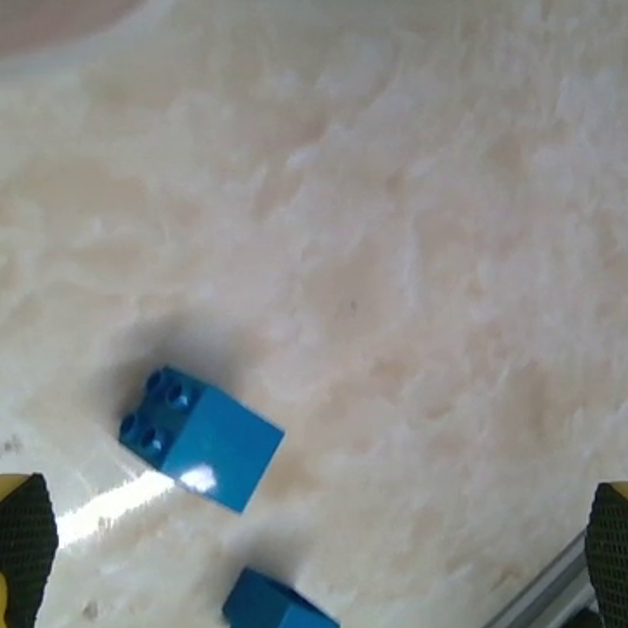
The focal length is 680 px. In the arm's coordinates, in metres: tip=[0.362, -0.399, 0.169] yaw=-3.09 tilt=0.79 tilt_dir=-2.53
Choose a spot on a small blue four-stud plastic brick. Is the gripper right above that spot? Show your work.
Small blue four-stud plastic brick: pixel (191, 429)
Where the gripper would land: (2, 348)
Offset right in the image: about 0.048 m
Offset up in the image: about -0.027 m
Image right, in the arm's axes = (cos(yaw), sin(yaw)) = (cos(-3.09), sin(-3.09)) = (-0.999, -0.052)
Image up, in the arm's axes = (-sin(yaw), cos(yaw)) = (0.052, -0.999)
Move = offset right * image right + offset up * image up = 0.048 * (-0.999, -0.052) + (-0.027) * (0.052, -0.999) = (-0.049, 0.024) m
Target = tip + move = (0.362, -0.399) + (-0.049, 0.024) = (0.313, -0.375) m
Distance to move = sqrt((-0.049)^2 + 0.024^2) = 0.055 m
Lined up (within 0.02 m)? 0.055 >= 0.02, so no
